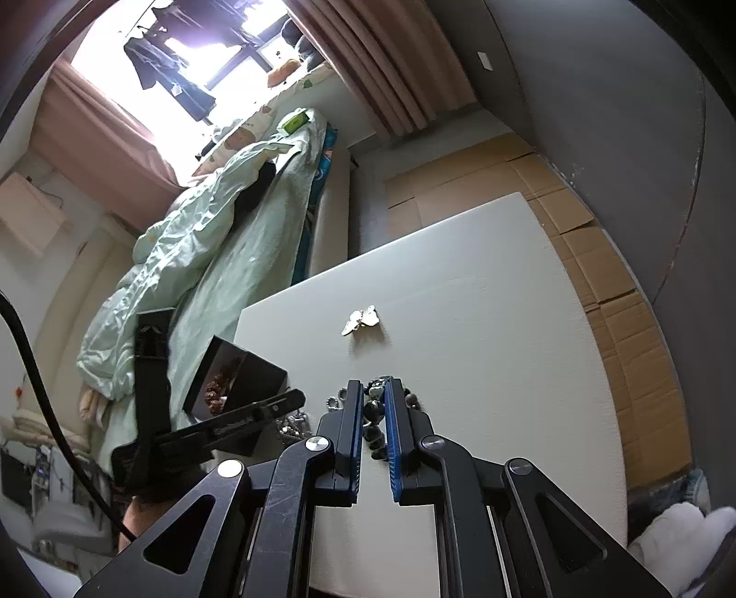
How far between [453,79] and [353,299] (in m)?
1.462

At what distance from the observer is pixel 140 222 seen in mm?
1601

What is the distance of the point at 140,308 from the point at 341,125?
1384 mm

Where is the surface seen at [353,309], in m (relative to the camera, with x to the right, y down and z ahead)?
(-0.019, -0.008, 0.300)

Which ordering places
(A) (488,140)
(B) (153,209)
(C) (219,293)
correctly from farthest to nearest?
(B) (153,209), (A) (488,140), (C) (219,293)

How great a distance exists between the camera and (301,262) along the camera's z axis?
0.704 meters

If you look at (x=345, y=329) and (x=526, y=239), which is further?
(x=345, y=329)

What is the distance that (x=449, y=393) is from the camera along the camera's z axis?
20.3cm

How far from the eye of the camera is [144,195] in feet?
4.591

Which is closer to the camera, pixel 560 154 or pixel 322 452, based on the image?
pixel 322 452

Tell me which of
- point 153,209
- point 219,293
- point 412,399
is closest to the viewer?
point 412,399

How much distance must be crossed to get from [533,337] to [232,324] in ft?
1.456

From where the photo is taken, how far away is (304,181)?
81.6 cm

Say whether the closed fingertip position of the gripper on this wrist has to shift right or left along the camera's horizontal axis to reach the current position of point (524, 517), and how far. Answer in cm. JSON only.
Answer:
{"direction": "right", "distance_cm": 3.4}

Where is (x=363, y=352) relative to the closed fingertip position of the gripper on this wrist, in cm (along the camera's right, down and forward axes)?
(-0.9, -0.3, 13.7)

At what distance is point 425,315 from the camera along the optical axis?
0.816 ft

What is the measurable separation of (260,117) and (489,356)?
1.754 metres

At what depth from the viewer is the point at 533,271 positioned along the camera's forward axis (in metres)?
0.204

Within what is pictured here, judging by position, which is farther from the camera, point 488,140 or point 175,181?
point 175,181

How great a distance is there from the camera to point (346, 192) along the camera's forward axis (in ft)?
3.714

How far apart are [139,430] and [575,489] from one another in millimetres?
267

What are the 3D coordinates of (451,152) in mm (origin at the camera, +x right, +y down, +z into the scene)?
(365, -754, 1103)

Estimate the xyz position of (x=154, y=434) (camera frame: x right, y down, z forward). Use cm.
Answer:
(-13.0, 7.0, 12.2)

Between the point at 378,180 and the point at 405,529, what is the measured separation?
1395 millimetres

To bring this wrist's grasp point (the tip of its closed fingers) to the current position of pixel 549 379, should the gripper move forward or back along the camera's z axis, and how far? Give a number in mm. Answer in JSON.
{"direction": "forward", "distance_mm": 34}

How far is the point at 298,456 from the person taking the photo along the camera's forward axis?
7.3 cm

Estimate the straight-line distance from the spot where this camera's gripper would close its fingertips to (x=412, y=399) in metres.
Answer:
0.092
